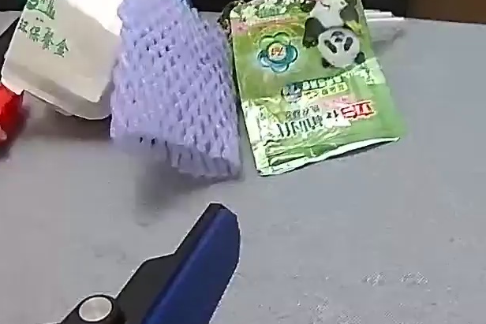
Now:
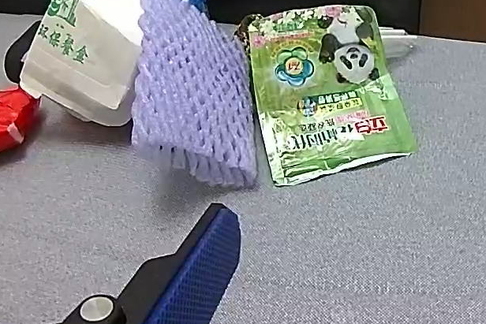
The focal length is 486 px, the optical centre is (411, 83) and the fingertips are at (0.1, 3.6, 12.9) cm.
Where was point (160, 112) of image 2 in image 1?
[139, 102]
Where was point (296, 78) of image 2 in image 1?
[279, 64]
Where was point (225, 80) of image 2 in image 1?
[207, 68]
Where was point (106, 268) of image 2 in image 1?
[91, 264]
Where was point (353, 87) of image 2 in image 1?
[339, 72]
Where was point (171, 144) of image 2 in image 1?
[151, 135]
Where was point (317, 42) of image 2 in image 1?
[300, 26]
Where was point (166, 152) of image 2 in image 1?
[147, 144]
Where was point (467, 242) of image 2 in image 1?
[457, 230]
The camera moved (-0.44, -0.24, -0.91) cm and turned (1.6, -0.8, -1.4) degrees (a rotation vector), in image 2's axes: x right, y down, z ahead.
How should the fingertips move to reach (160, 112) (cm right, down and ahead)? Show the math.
Same point in image 1: (139, 102)
Lens distortion: too large to triangulate
Depth ≈ 23.6 cm
Right of the camera ≈ -13.5 cm
Down from the camera ≈ 1.6 cm
Offset = (right, down, depth) - fingertips = (-13.5, 1.6, 23.6) - (0.1, 3.6, 12.9) = (-13.6, -2.0, 10.7) cm
Between the fingers? no
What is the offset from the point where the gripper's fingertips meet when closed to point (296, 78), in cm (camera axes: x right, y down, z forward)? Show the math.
Same point in image 1: (279, 64)
Lens distortion: small
Without the rotation = (279, 64) rotated by (-1.6, 0.8, 1.4) degrees = (287, 75)
Parallax in x = 287 - 296 = -9 px, too small to triangulate
Depth ≈ 31.9 cm
Right of the camera ≈ -7.7 cm
Down from the camera ≈ -0.3 cm
Offset = (right, down, depth) - fingertips = (-7.7, -0.3, 31.9) - (0.1, 3.6, 12.9) = (-7.8, -3.9, 19.0) cm
Between the fingers? no
